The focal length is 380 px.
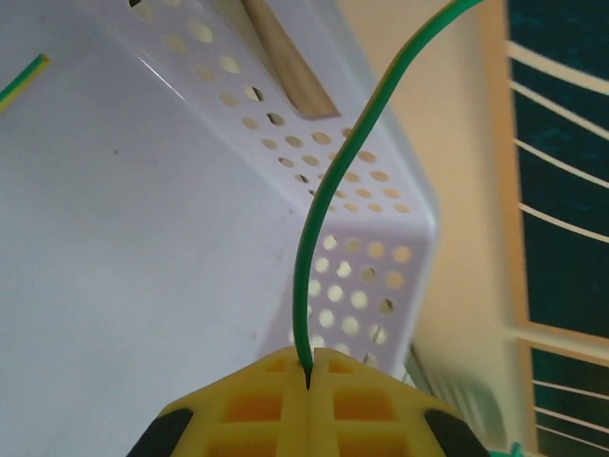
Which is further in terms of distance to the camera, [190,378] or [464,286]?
[464,286]

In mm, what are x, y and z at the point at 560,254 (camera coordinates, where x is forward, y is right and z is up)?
(235, 163, -15)

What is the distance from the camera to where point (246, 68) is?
0.456ft

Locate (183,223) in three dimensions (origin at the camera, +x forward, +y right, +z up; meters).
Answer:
(0.168, -0.053, 0.003)

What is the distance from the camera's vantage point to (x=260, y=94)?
151mm

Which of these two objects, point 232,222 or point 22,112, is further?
point 232,222

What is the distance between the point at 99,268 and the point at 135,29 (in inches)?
3.57

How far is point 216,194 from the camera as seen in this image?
0.18 metres

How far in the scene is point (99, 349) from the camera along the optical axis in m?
0.15

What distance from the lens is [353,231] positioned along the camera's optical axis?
21.6cm

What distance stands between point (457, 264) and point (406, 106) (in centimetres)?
13.9

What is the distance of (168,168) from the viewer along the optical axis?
0.16 m

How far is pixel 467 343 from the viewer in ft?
1.22

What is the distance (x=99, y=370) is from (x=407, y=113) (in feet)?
0.64

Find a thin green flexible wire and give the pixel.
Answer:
[316, 213]

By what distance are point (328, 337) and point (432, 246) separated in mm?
73

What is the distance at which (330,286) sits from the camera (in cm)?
21.4

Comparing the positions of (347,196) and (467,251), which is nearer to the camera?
(347,196)
